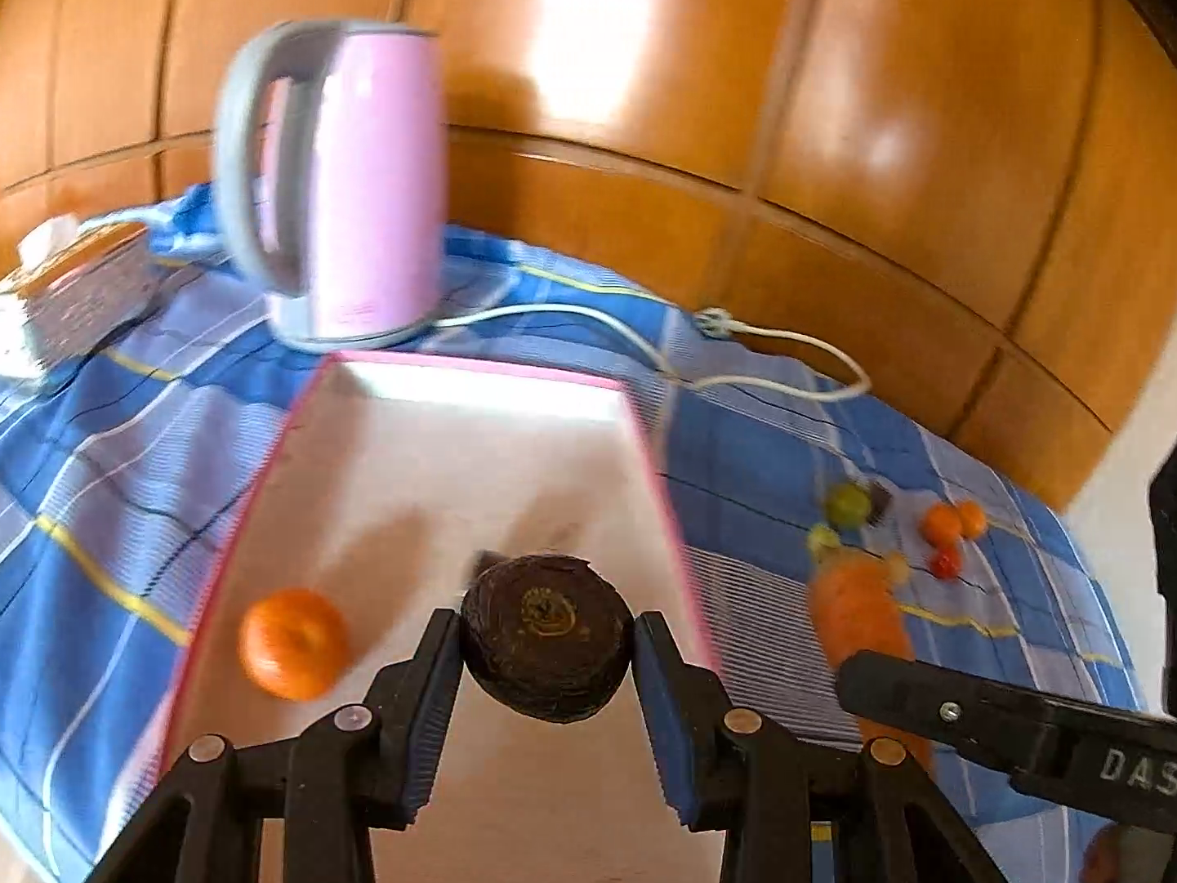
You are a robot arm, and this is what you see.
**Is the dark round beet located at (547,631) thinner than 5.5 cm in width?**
Yes.

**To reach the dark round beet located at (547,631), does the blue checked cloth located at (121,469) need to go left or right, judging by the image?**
Right.

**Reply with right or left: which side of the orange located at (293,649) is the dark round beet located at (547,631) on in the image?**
Right.

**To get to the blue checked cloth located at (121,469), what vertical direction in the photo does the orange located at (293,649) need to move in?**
Up.

